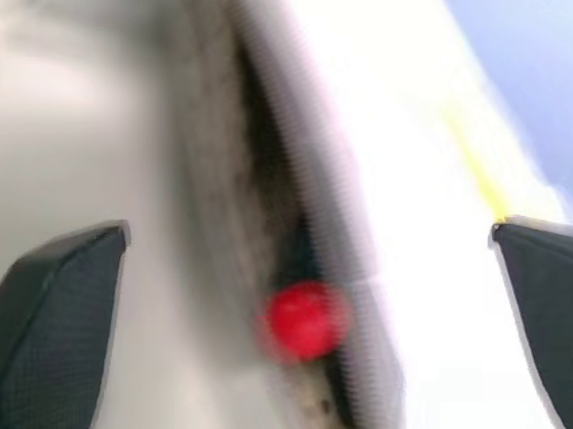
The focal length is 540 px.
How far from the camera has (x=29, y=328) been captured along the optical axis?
2.44 inches

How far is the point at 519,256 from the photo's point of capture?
9.4 centimetres

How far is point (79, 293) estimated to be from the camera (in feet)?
0.252

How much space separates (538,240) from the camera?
3.48 inches

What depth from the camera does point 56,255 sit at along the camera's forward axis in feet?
0.247

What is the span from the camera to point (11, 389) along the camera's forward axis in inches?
2.28

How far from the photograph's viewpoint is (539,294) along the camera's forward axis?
8.7 cm

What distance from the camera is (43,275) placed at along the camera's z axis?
7.0cm

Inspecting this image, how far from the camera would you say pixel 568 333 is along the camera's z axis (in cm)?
7.9
